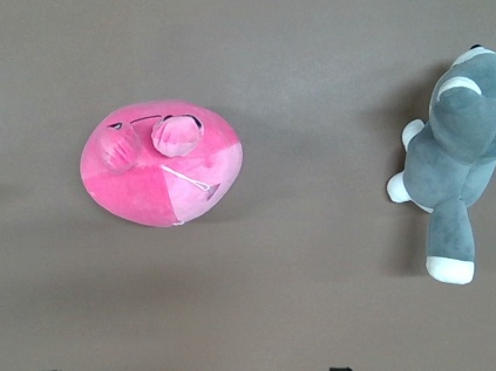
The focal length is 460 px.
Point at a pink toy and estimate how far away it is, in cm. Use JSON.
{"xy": [161, 160], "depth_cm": 46.9}
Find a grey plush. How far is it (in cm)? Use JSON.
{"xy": [493, 102], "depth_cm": 45.9}
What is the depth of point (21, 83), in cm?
60.5
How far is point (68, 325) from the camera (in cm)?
66.0
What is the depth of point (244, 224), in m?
0.633
